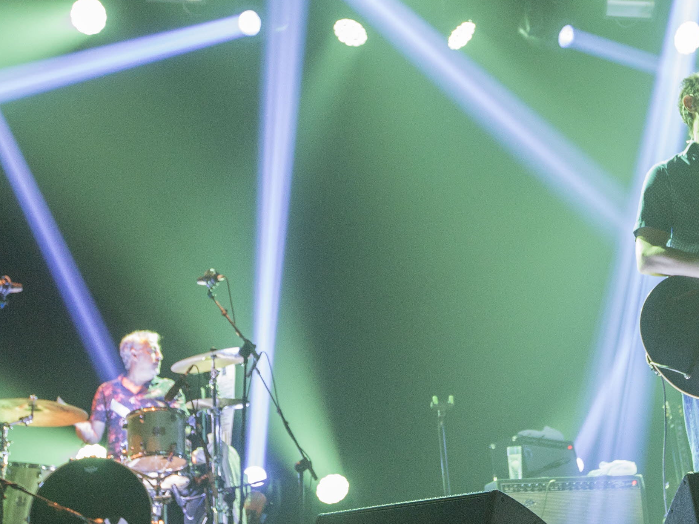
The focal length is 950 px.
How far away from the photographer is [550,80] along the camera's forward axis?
7.37m

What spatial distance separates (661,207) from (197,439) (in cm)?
311

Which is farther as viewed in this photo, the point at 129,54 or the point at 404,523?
the point at 129,54

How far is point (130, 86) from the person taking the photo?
23.2ft

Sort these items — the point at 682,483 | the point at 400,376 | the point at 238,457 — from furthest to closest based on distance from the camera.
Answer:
the point at 400,376
the point at 238,457
the point at 682,483

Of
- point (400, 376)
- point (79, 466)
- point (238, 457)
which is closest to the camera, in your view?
point (79, 466)

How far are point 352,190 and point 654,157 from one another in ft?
7.90

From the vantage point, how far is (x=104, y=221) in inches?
278

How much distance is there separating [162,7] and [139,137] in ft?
3.09

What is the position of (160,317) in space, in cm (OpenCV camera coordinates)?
(-138, 41, 708)

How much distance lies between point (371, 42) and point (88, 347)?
3.04 meters

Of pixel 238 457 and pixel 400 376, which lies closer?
pixel 238 457

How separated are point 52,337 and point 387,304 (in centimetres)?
245

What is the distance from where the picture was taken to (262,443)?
6931mm

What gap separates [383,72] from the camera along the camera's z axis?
7243 millimetres

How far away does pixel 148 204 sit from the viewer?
23.4 feet

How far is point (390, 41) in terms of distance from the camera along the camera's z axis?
709cm

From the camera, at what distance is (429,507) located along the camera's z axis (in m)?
2.10

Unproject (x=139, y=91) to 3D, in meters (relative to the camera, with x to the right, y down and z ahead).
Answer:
(-1.52, -1.25, 7.10)

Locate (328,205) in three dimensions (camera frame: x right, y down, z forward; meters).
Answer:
(-0.16, -0.43, 7.31)

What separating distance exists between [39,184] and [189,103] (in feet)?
3.98

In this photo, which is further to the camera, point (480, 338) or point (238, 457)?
point (480, 338)

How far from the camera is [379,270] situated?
737 centimetres
